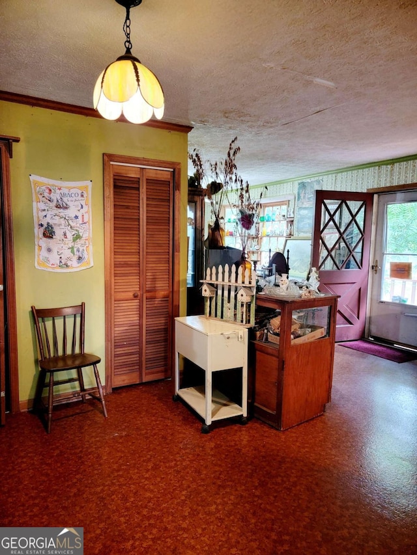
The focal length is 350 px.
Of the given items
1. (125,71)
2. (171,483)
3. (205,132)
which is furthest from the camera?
(205,132)

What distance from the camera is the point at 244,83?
2.46 meters

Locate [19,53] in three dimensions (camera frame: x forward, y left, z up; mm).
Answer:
(2070, 1110, 1319)

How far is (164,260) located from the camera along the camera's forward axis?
11.2ft

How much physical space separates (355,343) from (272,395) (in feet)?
9.22

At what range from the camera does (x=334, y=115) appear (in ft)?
10.1

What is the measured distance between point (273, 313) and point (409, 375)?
2145 millimetres

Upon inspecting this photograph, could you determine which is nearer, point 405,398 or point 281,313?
point 281,313

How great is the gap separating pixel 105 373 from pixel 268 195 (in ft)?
16.4

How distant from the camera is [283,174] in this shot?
5965 millimetres

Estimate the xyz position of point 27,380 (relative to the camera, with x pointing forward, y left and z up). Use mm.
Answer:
(2871, 1471, -837)

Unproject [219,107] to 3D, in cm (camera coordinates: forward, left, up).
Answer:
(294, -9, 142)

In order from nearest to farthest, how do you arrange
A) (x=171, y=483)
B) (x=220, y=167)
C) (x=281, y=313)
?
(x=171, y=483), (x=281, y=313), (x=220, y=167)

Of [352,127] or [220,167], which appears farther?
[220,167]

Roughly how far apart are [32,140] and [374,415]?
3.52m

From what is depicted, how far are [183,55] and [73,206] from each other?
149 cm

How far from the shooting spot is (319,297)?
268 centimetres

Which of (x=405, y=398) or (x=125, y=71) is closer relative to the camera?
(x=125, y=71)

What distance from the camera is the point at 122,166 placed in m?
3.14

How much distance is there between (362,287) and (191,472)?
12.8 ft

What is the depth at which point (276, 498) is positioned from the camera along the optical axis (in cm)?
191

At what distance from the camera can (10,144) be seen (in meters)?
2.61

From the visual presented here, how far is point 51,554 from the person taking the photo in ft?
5.15
